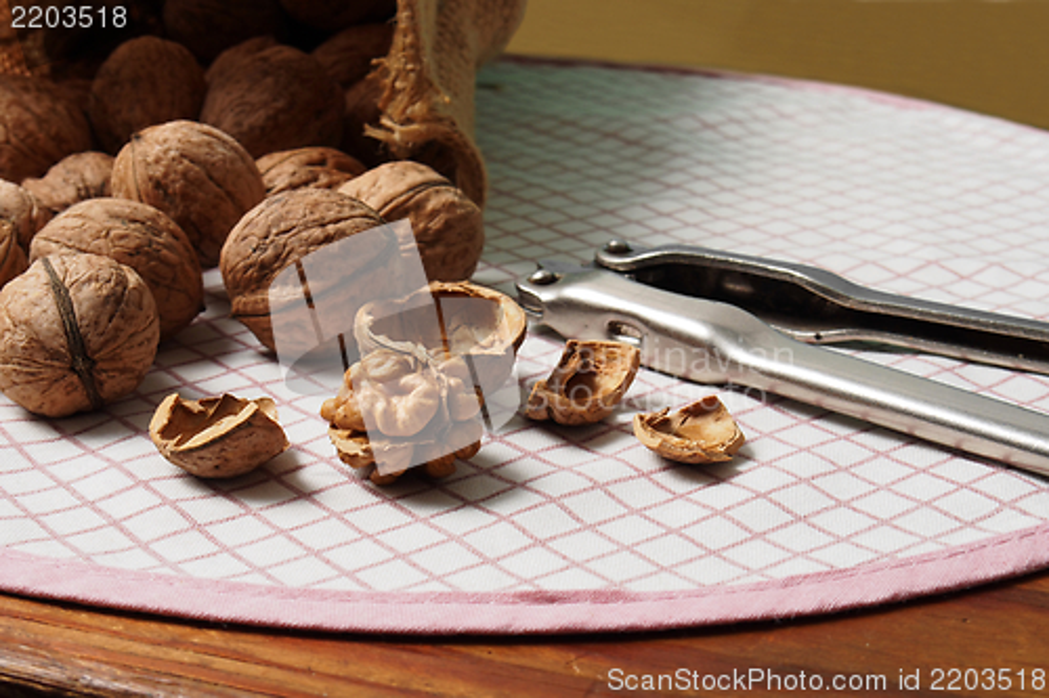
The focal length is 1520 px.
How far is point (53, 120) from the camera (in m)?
0.479
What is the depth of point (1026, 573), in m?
0.306
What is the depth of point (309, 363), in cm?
38.7
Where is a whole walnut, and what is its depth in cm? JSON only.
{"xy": [135, 252], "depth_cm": 38.5}
